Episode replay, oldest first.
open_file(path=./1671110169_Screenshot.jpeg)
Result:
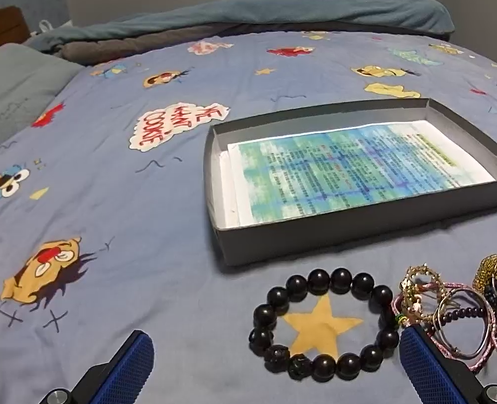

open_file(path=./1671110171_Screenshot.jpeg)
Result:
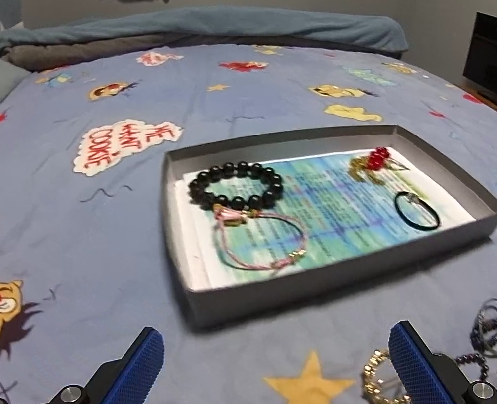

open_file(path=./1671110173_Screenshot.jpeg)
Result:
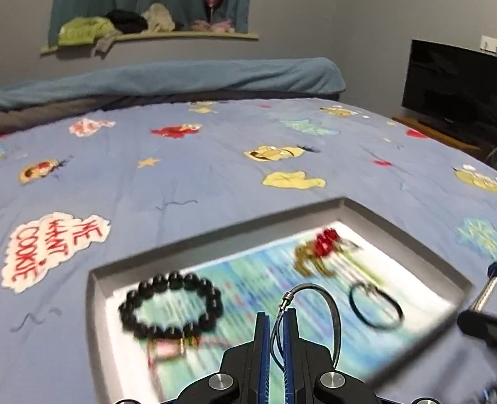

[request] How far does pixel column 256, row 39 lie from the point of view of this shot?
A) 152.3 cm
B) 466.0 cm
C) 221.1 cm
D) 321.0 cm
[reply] C
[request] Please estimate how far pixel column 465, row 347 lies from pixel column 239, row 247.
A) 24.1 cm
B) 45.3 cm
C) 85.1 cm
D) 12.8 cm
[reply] A
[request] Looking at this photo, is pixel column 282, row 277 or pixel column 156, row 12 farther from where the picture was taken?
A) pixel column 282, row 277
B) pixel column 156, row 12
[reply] B
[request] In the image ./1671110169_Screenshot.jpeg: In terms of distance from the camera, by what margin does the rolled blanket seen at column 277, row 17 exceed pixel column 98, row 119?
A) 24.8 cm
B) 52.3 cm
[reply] B
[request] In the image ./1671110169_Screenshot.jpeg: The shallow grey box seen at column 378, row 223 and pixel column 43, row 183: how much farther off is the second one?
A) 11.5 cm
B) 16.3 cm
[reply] B
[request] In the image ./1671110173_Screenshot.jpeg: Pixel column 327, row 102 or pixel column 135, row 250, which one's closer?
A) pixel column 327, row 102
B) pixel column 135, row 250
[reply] B
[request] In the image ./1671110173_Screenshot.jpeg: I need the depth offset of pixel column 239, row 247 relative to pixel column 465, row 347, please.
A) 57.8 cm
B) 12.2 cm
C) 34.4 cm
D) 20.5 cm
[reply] B
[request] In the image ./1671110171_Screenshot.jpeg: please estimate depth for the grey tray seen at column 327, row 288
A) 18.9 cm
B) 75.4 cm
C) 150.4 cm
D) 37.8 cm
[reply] A
